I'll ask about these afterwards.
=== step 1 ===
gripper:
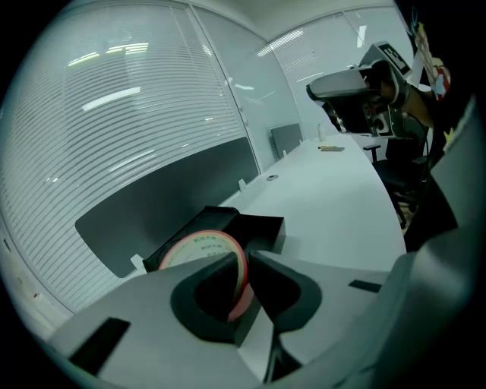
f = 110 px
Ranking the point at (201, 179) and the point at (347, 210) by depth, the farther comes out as the point at (201, 179).
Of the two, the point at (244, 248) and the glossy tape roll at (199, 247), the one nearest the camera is the glossy tape roll at (199, 247).
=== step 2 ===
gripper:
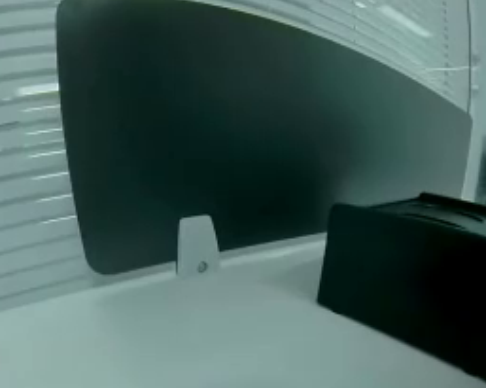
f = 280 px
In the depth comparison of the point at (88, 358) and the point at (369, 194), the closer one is the point at (88, 358).
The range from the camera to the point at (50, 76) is 20 cm.
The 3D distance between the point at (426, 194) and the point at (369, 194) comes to 8 cm.
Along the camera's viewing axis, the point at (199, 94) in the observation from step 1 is 40 cm out.
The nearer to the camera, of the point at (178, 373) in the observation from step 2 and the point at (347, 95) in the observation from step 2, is the point at (178, 373) in the observation from step 2.
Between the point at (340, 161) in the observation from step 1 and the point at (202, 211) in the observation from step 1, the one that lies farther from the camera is the point at (340, 161) in the observation from step 1.
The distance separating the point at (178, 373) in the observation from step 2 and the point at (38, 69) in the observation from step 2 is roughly 24 cm.
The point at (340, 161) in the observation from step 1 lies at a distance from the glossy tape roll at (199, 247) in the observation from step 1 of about 67 cm.
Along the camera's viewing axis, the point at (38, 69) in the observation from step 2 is 20 cm out.
